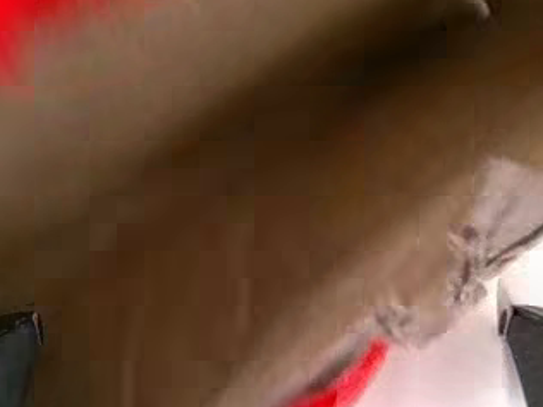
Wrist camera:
is the surface at (512,213) further away than 20 centimetres from cam
Yes or no? -> no
is the surface at (531,320) further away than 21 centimetres from cam
Yes or no? -> no
is the surface at (136,383) further away than 6 centimetres from cam
Yes or no? -> yes
is the surface at (528,390) further away than 23 centimetres from cam
Yes or no? -> no
is the surface at (42,404) further away than 4 centimetres from cam
Yes or no? -> yes
